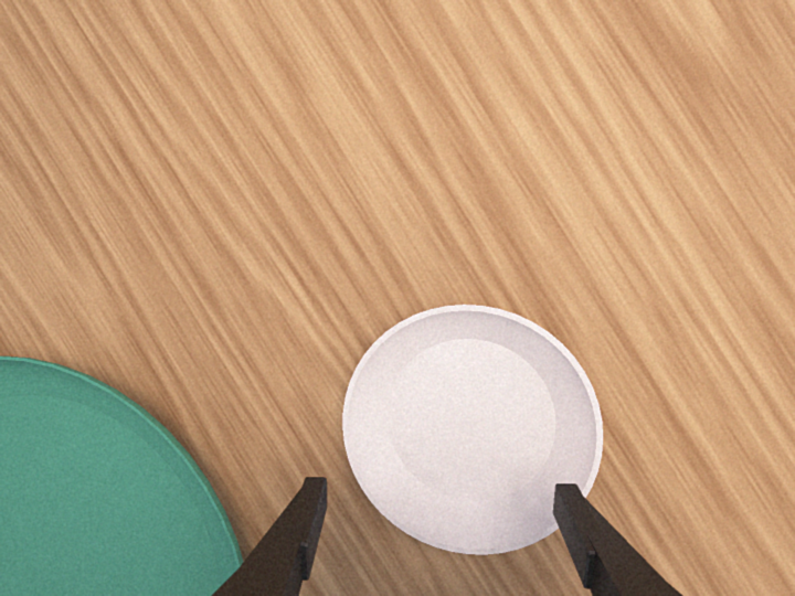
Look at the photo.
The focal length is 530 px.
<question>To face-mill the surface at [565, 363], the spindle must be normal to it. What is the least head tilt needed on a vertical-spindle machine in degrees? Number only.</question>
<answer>50</answer>
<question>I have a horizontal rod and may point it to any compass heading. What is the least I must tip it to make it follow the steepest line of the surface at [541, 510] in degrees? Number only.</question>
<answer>45</answer>
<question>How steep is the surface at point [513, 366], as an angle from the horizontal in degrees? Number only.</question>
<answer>0</answer>
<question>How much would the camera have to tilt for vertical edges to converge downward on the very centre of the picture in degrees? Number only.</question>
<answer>13</answer>
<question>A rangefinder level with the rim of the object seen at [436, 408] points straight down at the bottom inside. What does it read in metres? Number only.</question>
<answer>0.011</answer>
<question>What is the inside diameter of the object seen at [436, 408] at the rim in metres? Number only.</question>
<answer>0.080</answer>
